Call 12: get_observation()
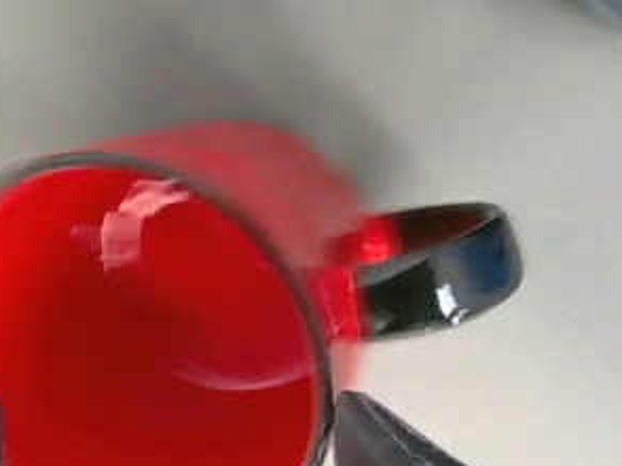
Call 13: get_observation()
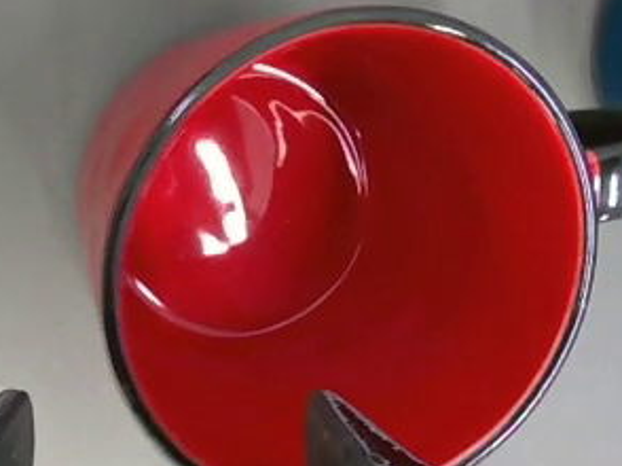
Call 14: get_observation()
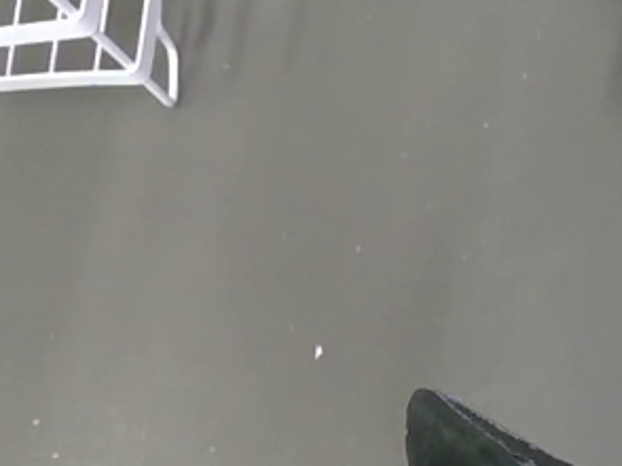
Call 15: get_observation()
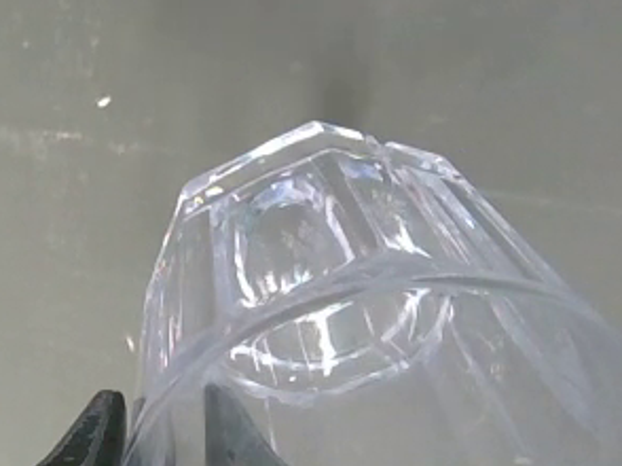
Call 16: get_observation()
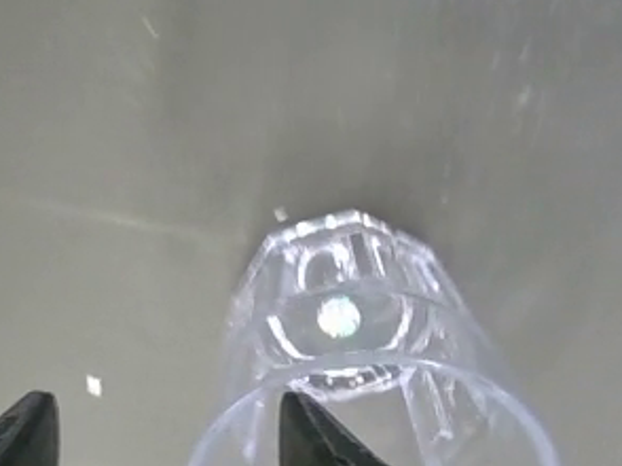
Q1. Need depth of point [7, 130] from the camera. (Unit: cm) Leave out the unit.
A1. 23.9

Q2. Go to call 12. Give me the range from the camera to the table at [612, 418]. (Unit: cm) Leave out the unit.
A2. 25.0

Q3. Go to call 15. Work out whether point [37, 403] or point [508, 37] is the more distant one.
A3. point [37, 403]

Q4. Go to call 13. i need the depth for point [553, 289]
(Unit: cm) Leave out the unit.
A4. 16.2

